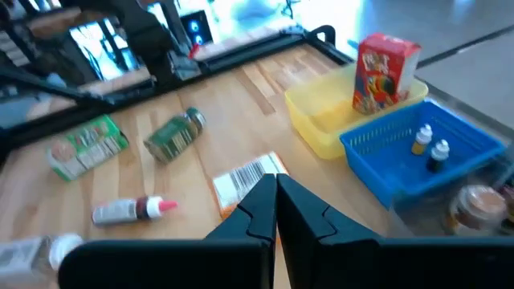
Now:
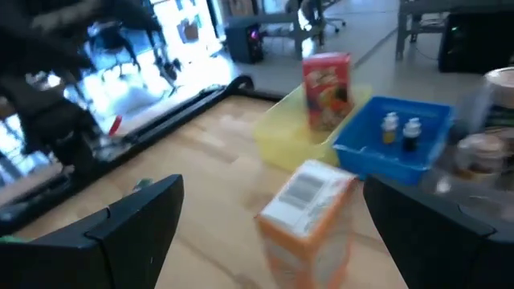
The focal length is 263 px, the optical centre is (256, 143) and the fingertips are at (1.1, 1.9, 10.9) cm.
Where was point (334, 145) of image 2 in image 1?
[340, 139]
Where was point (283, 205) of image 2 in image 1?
[229, 180]
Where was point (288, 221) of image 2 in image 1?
[221, 194]
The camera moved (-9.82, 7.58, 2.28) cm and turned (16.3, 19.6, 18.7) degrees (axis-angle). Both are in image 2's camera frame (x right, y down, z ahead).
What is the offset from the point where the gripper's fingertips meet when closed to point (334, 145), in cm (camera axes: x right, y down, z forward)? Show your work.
Same point in image 1: (340, 139)
Lens distortion: small
Corrected for the turn = (340, 139) rotated by (-16.3, -19.6, -18.7) degrees = (256, 201)
Shift in x = 256 - 334 = -78 px
Pixels from centre = 256 - 256 = 0 px
Depth = (focal length * move right - pixels from centre * move ahead) / shift = (263 * (-9.82) - 0 * 2.28) / (-78) = (-2582.66 - 0) / (-78) = -2582.66 / (-78) = 33.1 cm
Right of the camera = (x - centre x) * depth / focal length = (334 - 256) * 33.1 / 263 = 9.8 cm
Down from the camera = (y - centre y) * depth / focal length = (145 - 143) * 33.1 / 263 = 0.3 cm
From the fingertips = (right, down, depth) - fingertips = (9.8, 0.3, 33.1) - (1.1, 1.9, 10.9) = (8.7, -1.6, 22.2) cm
Is that point where the fingertips would close? no
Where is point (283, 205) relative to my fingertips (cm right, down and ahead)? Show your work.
Same point in image 1: (229, 180)
Lens distortion: small
Corrected for the turn = (229, 180) rotated by (-16.3, -19.6, -18.7) degrees = (155, 294)
Shift in x = 155 - 283 = -128 px
Pixels from centre = 155 - 256 = -101 px
Depth = (focal length * move right - pixels from centre * move ahead) / shift = (263 * (-9.82) - (-101) * 2.28) / (-128) = (-2582.66 - (-230.28)) / (-128) = -2352.38 / (-128) = 18.4 cm
Right of the camera = (x - centre x) * depth / focal length = (283 - 256) * 18.4 / 263 = 1.9 cm
Down from the camera = (y - centre y) * depth / focal length = (205 - 143) * 18.4 / 263 = 4.3 cm
From the fingertips = (right, down, depth) - fingertips = (1.9, 4.3, 18.4) - (1.1, 1.9, 10.9) = (0.8, 2.4, 7.5) cm
Is that point where the fingertips would close? no
